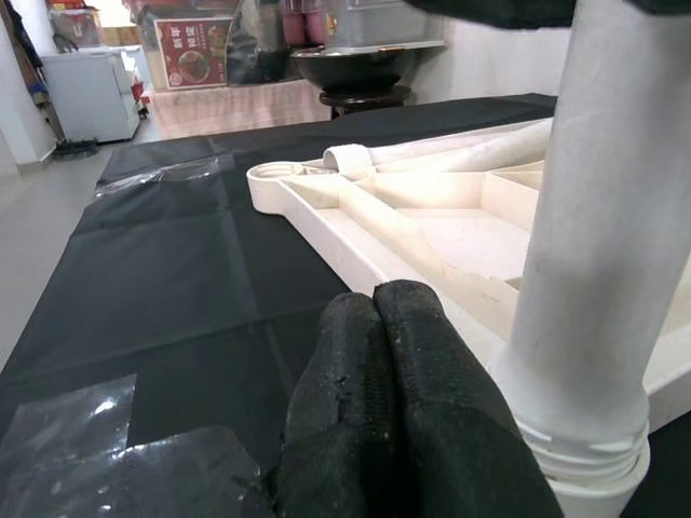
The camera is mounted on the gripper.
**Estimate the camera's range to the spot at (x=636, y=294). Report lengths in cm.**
around 11.6 centimeters

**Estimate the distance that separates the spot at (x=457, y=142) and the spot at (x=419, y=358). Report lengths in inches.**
around 16.7 inches

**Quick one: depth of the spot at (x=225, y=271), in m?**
around 0.329 meters

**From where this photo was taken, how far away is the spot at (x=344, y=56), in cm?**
around 99.8 centimeters

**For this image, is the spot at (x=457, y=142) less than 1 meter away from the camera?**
yes

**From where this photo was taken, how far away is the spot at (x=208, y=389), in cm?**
around 22.5 centimeters

